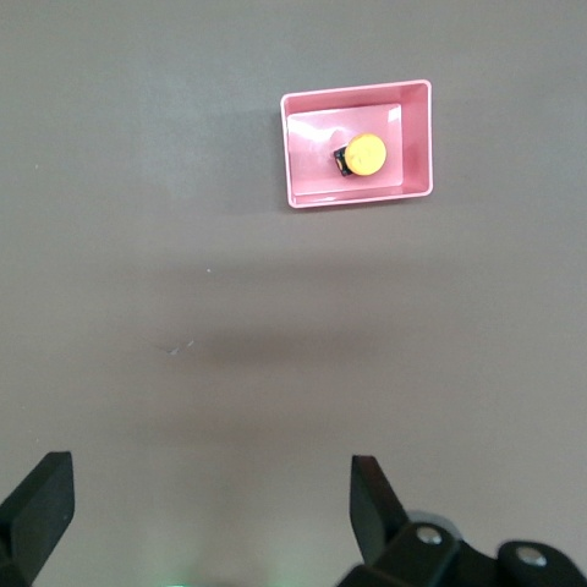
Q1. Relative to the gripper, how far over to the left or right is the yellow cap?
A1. right 5.0 inches

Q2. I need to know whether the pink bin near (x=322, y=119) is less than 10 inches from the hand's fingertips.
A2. no

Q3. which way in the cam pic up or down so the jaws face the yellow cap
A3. up

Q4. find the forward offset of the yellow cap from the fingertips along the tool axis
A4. approx. 12.1 inches

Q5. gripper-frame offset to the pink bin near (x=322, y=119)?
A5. right 3.8 inches, up 8.3 inches, forward 15.1 inches

